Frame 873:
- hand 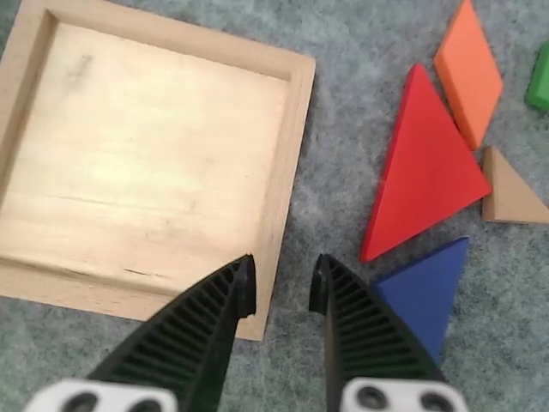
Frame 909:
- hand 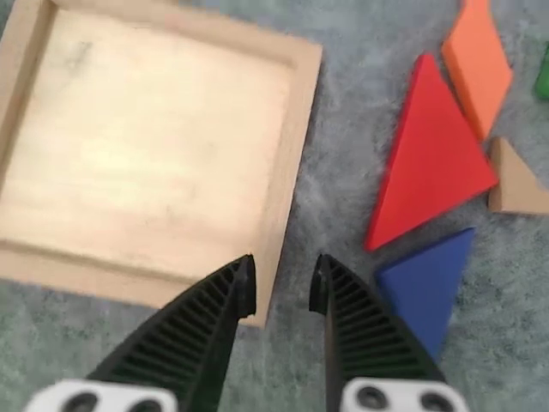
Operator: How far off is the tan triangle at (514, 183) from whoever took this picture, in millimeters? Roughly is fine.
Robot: 175 mm.
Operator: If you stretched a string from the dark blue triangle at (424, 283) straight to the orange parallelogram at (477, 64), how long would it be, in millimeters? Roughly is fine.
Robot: roughly 105 mm
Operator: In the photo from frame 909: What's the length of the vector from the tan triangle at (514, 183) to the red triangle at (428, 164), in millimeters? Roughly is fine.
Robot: Just about 42 mm.
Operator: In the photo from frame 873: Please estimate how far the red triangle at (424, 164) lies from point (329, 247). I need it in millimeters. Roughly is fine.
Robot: Estimated: 57 mm.
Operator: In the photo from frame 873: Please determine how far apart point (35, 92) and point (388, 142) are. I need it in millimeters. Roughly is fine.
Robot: ~154 mm
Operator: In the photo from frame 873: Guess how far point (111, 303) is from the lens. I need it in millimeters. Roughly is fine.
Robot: The depth is 147 mm.
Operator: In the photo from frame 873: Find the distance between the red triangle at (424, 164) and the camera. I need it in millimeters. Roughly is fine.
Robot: Looks like 173 mm.
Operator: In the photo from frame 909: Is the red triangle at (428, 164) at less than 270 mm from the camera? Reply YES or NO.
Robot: YES
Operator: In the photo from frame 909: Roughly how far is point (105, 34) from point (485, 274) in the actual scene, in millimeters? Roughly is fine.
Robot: It's about 196 mm.
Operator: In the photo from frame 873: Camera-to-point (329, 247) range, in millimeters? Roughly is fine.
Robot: It's about 170 mm away.
